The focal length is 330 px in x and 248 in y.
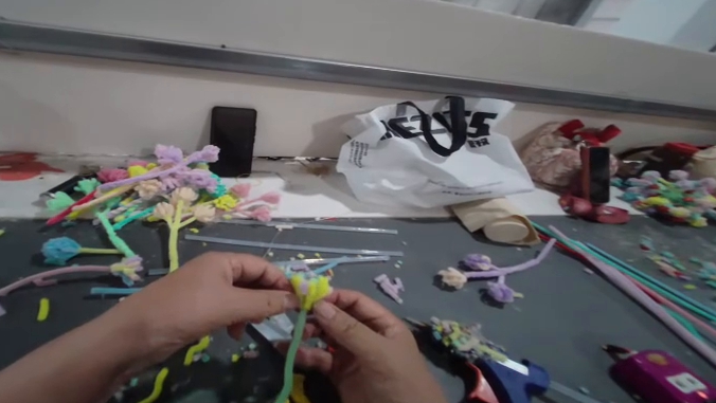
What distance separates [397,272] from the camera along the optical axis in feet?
1.552

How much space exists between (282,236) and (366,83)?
0.361 metres

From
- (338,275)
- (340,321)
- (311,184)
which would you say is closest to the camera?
(340,321)

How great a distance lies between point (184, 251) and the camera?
397 millimetres

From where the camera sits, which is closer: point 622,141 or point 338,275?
point 338,275

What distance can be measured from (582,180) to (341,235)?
2.050ft

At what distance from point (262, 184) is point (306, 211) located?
4.34 inches

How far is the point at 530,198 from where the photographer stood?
2.668 feet

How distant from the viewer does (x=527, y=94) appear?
712 mm

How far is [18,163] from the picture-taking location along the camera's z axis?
42.4 cm

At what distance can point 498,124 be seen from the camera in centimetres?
63.3

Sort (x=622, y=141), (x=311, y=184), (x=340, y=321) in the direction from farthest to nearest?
(x=622, y=141), (x=311, y=184), (x=340, y=321)

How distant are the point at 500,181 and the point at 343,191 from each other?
0.267 meters

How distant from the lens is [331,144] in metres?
0.678

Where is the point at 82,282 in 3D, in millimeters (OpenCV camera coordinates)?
(-286, 115, 306)

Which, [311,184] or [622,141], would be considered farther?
[622,141]

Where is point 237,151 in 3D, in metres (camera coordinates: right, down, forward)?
(-0.216, -0.119, 0.555)

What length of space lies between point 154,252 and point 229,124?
302 mm

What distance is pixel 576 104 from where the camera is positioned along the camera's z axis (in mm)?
802

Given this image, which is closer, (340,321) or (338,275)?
(340,321)

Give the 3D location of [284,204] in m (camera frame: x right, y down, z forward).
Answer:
(-0.122, 0.008, 0.532)

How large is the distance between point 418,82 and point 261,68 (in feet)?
0.920

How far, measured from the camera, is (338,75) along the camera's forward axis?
51.8cm
